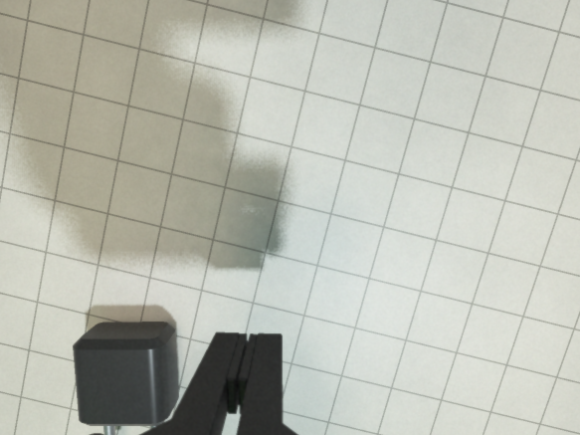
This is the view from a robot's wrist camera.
Let me know the depth of the plug at column 126, row 374.
Options: 15.5cm | 23.7cm
Answer: 15.5cm
Looking at this photo, what's the depth of the point at column 68, row 204?
Options: 27.7cm | 17.0cm
Answer: 17.0cm
How far from the camera would you say the point at column 180, row 146 is?
Options: 16.7cm | 9.1cm
Answer: 16.7cm
